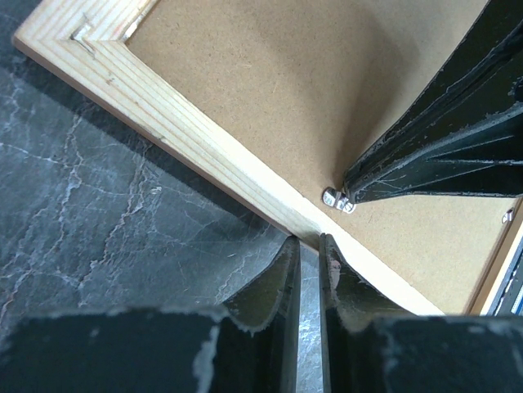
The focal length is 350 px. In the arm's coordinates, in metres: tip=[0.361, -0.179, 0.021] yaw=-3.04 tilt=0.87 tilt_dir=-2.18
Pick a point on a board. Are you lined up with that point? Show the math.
Board: pixel (282, 65)
Spot straight below the gripper: (287, 231)
Error right in the image ≈ -0.008 m
Error up in the image ≈ 0.069 m
Image right, in the arm's axes = (cos(yaw), sin(yaw)) = (cos(-3.04), sin(-3.04)) = (-0.995, -0.101)
Image up, in the arm's axes = (-sin(yaw), cos(yaw)) = (0.101, -0.995)
Move = error right · image right + error up · image up = -0.008 · (-0.995, -0.101) + 0.069 · (0.101, -0.995) = (0.015, -0.068) m
Goal = tip + move = (0.361, -0.179) + (0.015, -0.068) = (0.376, -0.247) m
Distance to move = √(0.015² + (-0.068)²) = 0.070 m
Lined up (within 0.02 m)? 0.070 ≥ 0.02, so no
